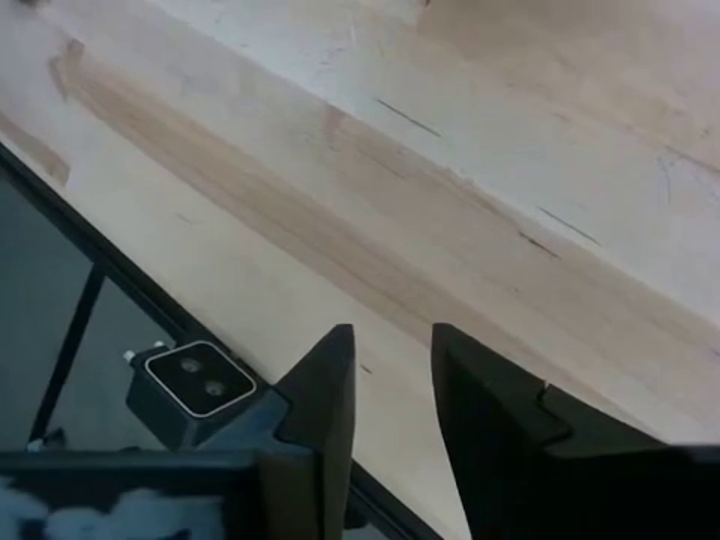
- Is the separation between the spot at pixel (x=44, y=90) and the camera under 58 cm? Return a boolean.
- True
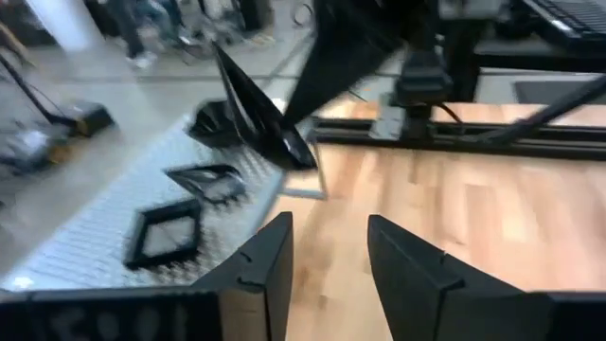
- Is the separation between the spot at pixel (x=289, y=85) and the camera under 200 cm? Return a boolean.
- False
